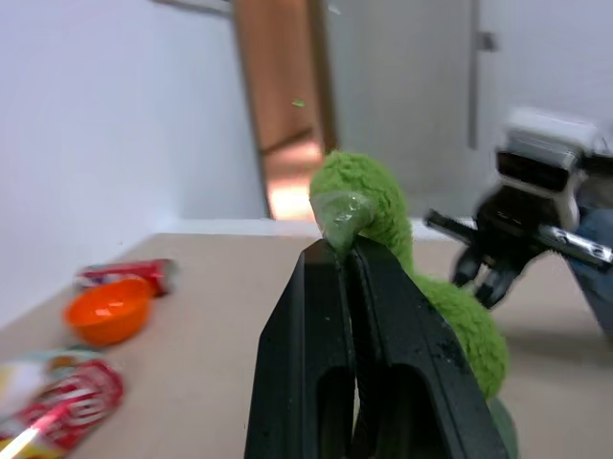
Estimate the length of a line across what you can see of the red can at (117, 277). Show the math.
Physical span ≈ 14.5 cm
Opposite edges: (76, 277), (173, 277)
Span in pixels = 173 - 76 = 97 px
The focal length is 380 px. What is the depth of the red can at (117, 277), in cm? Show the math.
Distance from the camera = focal length × physical span / span in pixels = 380 × 14.5 / 97 = 56.8 cm
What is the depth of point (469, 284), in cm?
27.4
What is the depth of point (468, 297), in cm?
11.0
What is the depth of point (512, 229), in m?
0.26
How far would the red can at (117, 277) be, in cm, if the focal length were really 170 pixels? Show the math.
Distance from the camera = focal length × physical span / span in pixels = 170 × 14.5 / 97 = 25.4 cm
